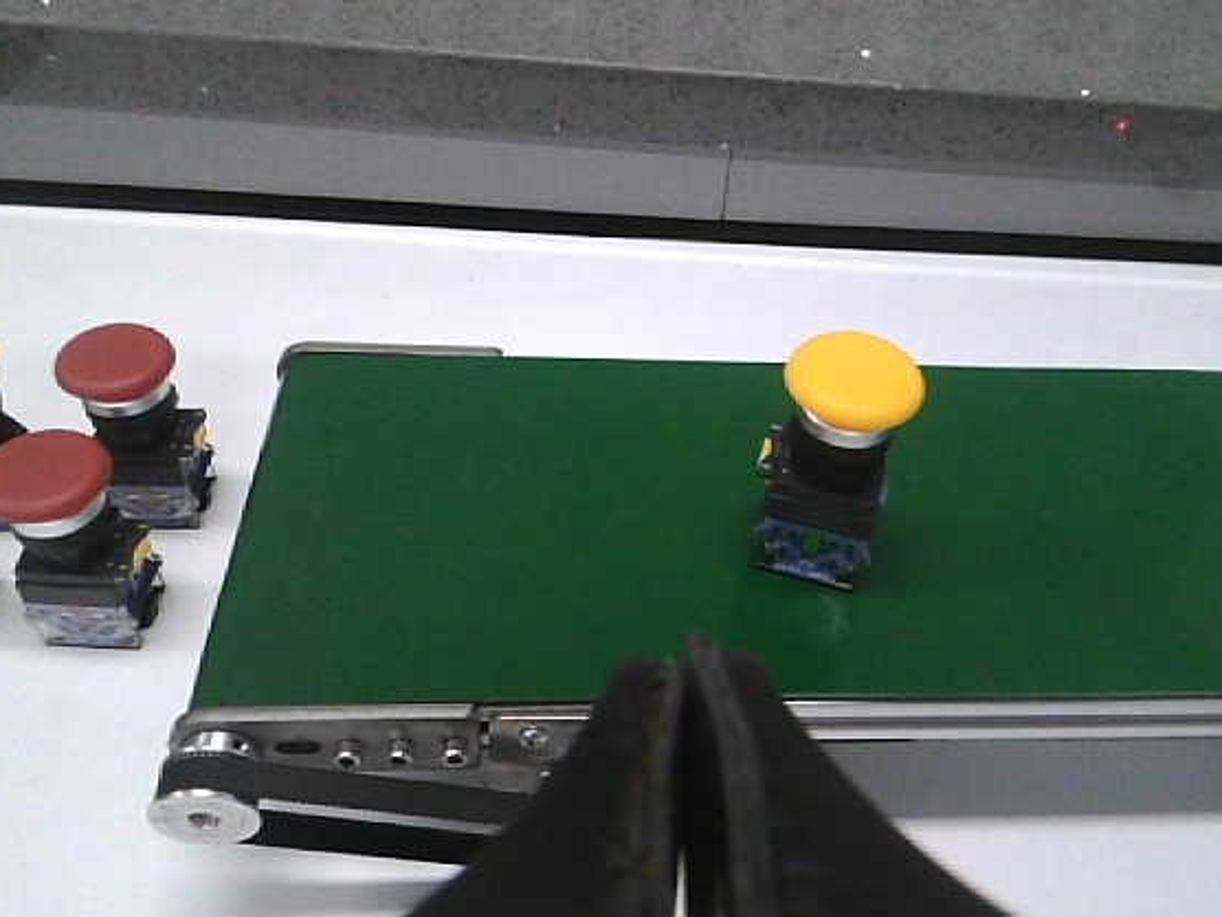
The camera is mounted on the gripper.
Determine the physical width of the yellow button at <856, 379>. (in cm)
3.8 cm
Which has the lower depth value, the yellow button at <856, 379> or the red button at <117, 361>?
the yellow button
